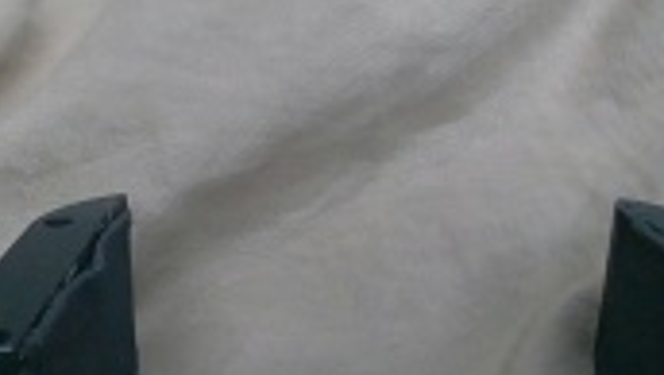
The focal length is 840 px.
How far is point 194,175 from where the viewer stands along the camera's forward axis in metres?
0.11

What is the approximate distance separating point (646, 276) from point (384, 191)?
4.0 cm

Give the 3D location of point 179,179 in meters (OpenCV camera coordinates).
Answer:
(-0.021, -0.001, 0.112)

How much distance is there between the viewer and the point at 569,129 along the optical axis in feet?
0.41

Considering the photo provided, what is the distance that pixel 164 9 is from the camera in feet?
0.45

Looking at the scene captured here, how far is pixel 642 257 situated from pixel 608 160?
0.106 feet

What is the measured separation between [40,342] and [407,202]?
6.2cm

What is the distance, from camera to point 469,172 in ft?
0.40

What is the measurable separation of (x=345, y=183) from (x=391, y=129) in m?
0.01

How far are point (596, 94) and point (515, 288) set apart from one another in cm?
3.8

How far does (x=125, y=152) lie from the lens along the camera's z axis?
0.12 metres

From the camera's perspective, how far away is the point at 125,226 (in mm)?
94

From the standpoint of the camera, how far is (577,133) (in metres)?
0.12

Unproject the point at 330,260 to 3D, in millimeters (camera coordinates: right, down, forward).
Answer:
(0, 10, 114)

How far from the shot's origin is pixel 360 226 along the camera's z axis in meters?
0.12

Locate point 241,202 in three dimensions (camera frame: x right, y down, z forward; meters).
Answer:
(-0.013, 0.002, 0.117)

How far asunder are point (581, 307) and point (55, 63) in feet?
0.28

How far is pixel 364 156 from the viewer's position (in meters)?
0.12
